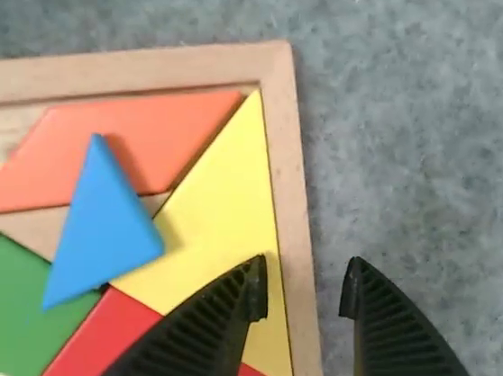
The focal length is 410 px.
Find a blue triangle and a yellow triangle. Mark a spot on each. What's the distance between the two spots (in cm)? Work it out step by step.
Blue triangle: at (99, 228), depth ~ 10.5 cm
Yellow triangle: at (225, 219), depth ~ 11.7 cm
Gap across the image ~ 3.1 cm
Depth gap = 11.7 - 10.5 = 1.2 cm
Distance = sqrt(gap across the image**2 + depth gap**2) = sqrt(3.1**2 + 1.2**2) = 3.3 cm
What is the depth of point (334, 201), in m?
0.132
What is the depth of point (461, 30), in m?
0.128
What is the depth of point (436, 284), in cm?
14.7
